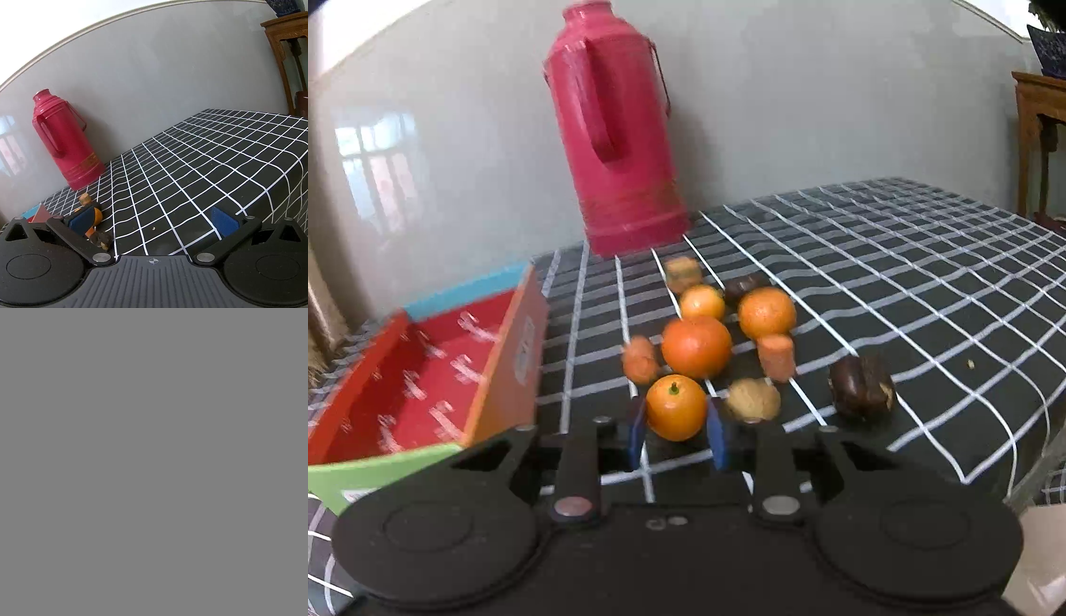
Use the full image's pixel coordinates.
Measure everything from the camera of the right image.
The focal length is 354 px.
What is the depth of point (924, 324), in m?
0.210
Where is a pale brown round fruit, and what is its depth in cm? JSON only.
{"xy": [753, 399], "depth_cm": 16.4}
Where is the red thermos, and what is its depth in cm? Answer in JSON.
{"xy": [618, 131], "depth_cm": 36.1}
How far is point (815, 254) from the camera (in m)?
0.339
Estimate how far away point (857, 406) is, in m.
0.150
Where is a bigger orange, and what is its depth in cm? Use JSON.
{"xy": [697, 346], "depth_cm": 19.7}
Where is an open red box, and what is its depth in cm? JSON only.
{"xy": [417, 379], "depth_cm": 27.0}
